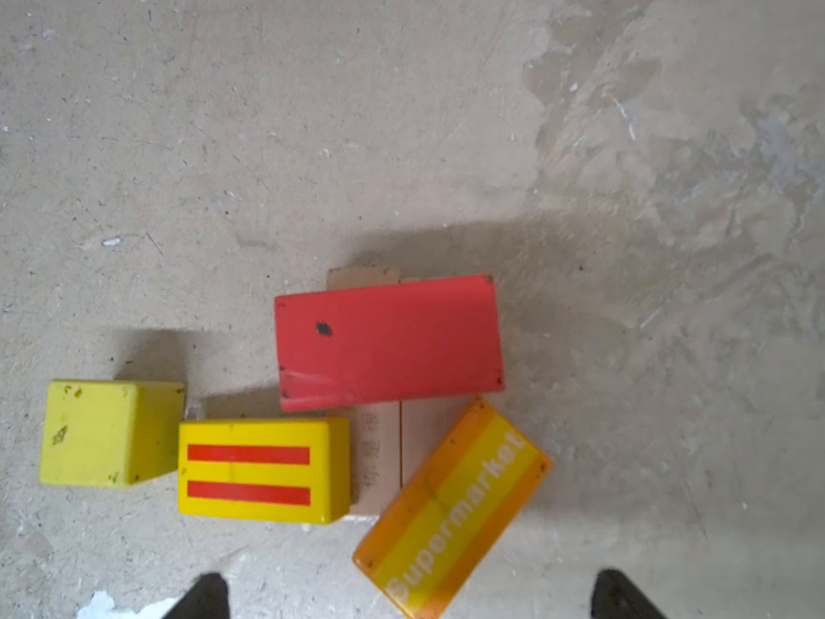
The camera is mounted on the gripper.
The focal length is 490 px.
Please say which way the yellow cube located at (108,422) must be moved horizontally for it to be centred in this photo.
right
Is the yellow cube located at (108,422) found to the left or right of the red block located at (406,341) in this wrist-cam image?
left
